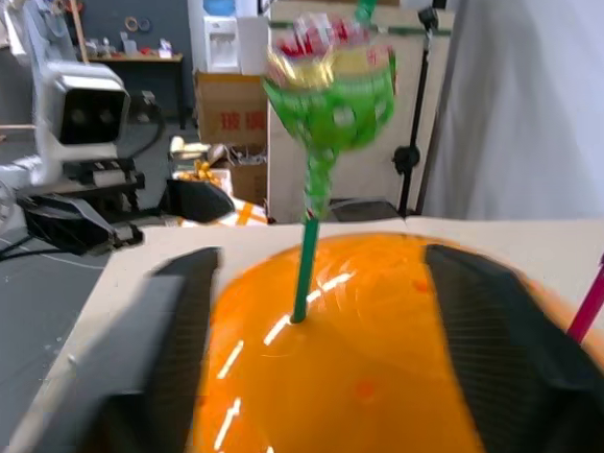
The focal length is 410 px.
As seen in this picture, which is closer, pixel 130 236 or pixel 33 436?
pixel 33 436

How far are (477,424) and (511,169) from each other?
3.585ft

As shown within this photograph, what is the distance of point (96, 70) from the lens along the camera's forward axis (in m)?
0.269

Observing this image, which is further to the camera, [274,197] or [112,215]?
[274,197]

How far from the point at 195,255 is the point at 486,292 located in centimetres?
6.3

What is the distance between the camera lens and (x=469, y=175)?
122.3 cm

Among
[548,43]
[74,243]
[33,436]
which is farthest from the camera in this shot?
[548,43]

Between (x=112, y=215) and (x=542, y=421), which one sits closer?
(x=542, y=421)

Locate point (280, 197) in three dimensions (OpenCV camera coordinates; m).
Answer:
(-0.055, -0.074, 1.047)

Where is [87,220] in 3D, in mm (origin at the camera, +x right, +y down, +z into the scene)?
(-119, -3, 227)

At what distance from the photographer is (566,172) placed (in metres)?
0.868

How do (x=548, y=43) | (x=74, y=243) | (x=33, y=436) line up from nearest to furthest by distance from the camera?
(x=33, y=436) < (x=74, y=243) < (x=548, y=43)

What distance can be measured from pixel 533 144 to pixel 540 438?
1.047m

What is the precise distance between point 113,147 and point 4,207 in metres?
0.083

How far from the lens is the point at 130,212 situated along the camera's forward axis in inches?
11.07

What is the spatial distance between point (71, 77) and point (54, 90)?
1.3 cm

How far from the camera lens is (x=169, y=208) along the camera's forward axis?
0.297 meters

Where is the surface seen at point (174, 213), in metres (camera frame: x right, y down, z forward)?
(-0.092, -0.010, 0.297)

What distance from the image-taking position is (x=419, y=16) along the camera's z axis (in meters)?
0.884

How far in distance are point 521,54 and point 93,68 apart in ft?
3.309

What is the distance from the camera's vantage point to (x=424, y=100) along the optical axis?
99.6 centimetres

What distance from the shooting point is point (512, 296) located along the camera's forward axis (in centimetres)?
7.3

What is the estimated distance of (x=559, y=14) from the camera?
0.856 m
